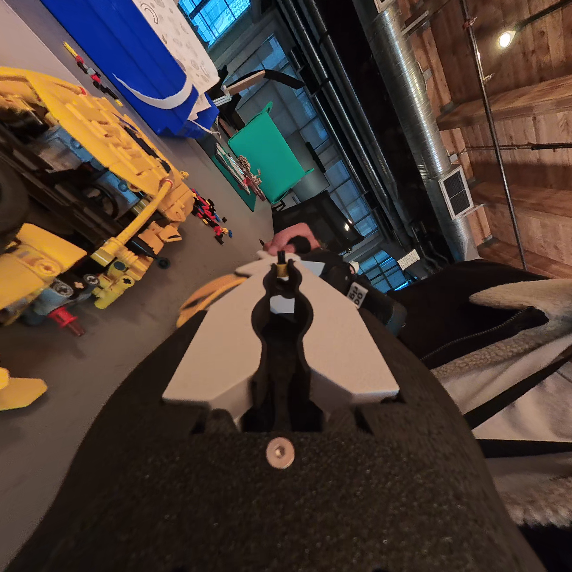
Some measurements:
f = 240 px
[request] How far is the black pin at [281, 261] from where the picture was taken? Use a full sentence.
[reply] The distance from the camera to the black pin at [281, 261] is 13.9 centimeters.
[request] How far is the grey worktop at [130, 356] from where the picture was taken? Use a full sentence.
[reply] The distance from the camera to the grey worktop at [130, 356] is 14.7 centimeters.
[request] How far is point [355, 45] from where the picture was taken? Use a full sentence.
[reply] The distance from the camera to point [355, 45] is 410.2 centimeters.
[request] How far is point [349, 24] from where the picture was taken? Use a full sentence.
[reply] The distance from the camera to point [349, 24] is 395.5 centimeters.
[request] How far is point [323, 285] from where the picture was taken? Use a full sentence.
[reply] The distance from the camera to point [323, 285] is 11.0 centimeters.
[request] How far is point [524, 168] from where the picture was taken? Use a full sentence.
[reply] The distance from the camera to point [524, 168] is 309.8 centimeters.
